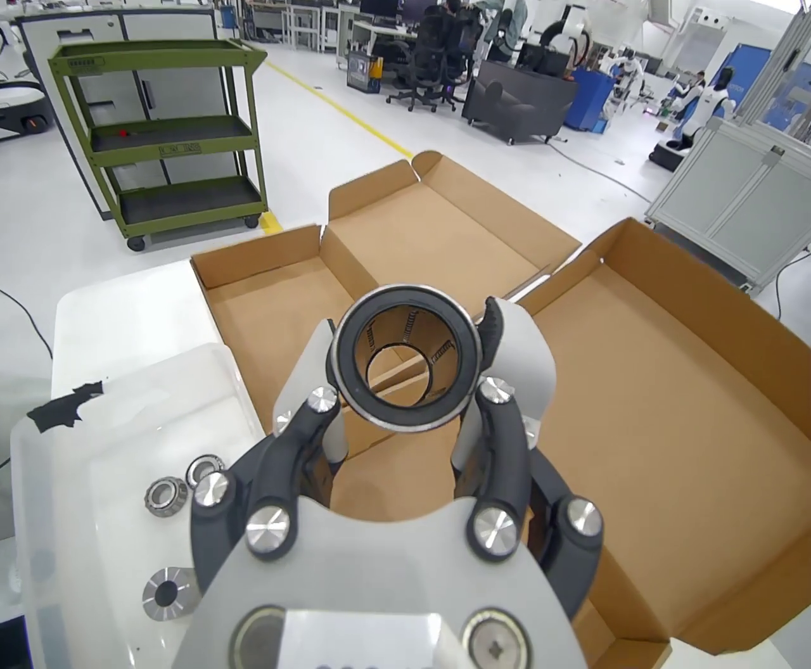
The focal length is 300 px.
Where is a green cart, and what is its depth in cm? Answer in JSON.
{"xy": [142, 212], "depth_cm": 128.5}
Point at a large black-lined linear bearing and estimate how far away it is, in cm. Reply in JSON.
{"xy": [421, 319], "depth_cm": 11.1}
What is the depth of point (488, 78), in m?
2.55
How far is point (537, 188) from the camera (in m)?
2.30
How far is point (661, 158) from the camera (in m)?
3.05
